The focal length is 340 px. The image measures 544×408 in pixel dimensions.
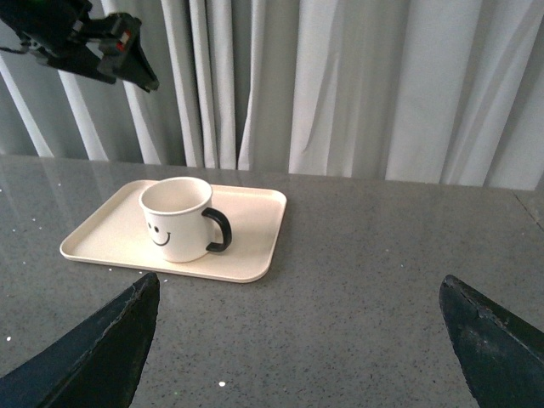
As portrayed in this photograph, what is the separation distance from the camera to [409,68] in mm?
536

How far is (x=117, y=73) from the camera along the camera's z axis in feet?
1.108

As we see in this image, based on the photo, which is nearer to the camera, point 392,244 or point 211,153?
point 392,244

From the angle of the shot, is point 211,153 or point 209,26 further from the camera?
point 211,153

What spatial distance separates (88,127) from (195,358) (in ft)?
1.922

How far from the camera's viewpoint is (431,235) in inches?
20.20

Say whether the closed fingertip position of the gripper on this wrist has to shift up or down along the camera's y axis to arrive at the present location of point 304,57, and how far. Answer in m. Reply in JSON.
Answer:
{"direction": "up", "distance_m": 0.268}

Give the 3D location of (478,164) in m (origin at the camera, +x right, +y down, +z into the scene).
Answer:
(0.368, -0.078, 0.598)

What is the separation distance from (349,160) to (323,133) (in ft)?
0.277

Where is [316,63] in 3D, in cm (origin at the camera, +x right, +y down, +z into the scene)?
(7.1, -23.2, 54.1)

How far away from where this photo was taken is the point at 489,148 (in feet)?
1.885

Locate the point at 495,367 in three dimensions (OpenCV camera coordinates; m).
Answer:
(0.052, 0.037, 0.078)

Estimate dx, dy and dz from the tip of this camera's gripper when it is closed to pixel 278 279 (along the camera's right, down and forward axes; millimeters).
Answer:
(0, 69, 337)

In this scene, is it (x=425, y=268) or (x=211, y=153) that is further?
(x=211, y=153)

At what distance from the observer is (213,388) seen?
316 mm

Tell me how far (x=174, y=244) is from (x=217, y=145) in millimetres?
308

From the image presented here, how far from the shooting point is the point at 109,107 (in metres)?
0.715

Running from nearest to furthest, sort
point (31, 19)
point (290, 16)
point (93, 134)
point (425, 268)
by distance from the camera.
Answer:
1. point (31, 19)
2. point (425, 268)
3. point (290, 16)
4. point (93, 134)

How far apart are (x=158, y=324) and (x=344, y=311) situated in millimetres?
212

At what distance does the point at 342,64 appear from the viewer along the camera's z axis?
0.539m

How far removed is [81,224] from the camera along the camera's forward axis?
52.5 cm

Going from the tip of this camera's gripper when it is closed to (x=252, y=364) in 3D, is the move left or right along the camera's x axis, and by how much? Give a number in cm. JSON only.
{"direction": "left", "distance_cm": 2.7}

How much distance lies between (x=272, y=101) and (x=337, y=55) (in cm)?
15.4

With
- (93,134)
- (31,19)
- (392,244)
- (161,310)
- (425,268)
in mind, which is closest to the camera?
(31,19)

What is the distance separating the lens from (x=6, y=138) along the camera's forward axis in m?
0.786

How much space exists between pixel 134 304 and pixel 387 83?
598 millimetres

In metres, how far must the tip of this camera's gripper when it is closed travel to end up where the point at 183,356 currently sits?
0.293
